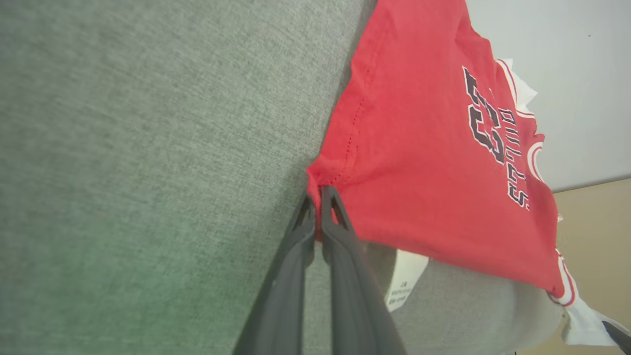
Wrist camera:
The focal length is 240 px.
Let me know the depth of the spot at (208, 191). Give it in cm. 8.5
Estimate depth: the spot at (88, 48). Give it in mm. 67
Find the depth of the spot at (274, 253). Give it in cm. 9.8
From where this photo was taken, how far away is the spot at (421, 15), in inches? 7.0
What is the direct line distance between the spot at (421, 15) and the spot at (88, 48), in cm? 20.7
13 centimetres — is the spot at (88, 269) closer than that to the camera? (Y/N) Y.
